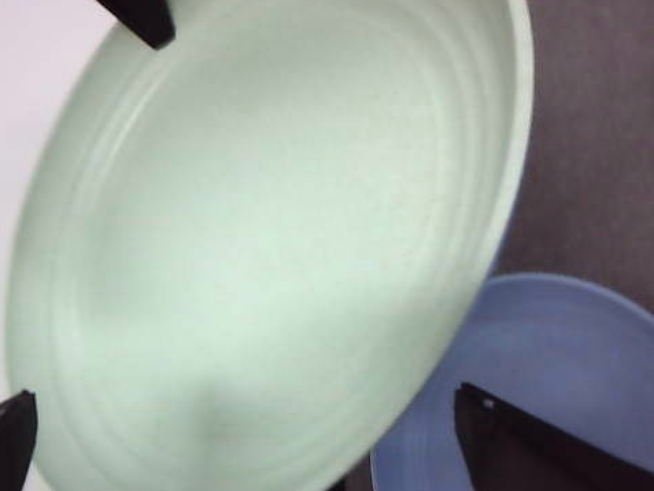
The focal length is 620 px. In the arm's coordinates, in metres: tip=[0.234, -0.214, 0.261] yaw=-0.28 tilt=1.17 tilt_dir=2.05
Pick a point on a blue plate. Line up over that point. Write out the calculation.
Blue plate: at (568, 350)
Where the gripper would land: (346, 418)
Offset right in the image ≈ -0.067 m, ignoring height (the point only appears right of the landing spot because of the viewpoint)
Offset up in the image ≈ 0.061 m
Image right, in the arm's axes = (cos(yaw), sin(yaw)) = (cos(-0.28), sin(-0.28)) = (0.961, -0.276)
Image up, in the arm's axes = (-sin(yaw), cos(yaw)) = (0.276, 0.961)
Move = offset right × image right + offset up × image up = -0.067 × (0.961, -0.276) + 0.061 × (0.276, 0.961) = (-0.048, 0.077) m
Target = tip + move = (0.234, -0.214) + (-0.048, 0.077) = (0.186, -0.137) m
Length of the move = √((-0.048)² + 0.077²) = 0.091 m
Lined up to begin with (within 0.02 m)? 0.091 ≥ 0.02, so no
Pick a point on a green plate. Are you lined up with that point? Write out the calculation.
Green plate: at (272, 198)
Where the gripper would land: (346, 418)
Offset right in the image ≈ -0.038 m
Offset up in the image ≈ 0.079 m
Image right, in the arm's axes = (cos(yaw), sin(yaw)) = (cos(-0.28), sin(-0.28)) = (0.961, -0.276)
Image up, in the arm's axes = (-sin(yaw), cos(yaw)) = (0.276, 0.961)
Move = offset right × image right + offset up × image up = -0.038 × (0.961, -0.276) + 0.079 × (0.276, 0.961) = (-0.015, 0.086) m
Target = tip + move = (0.234, -0.214) + (-0.015, 0.086) = (0.219, -0.128) m
Length of the move = √((-0.015)² + 0.086²) = 0.087 m
Lined up (within 0.02 m)? 0.087 ≥ 0.02, so no
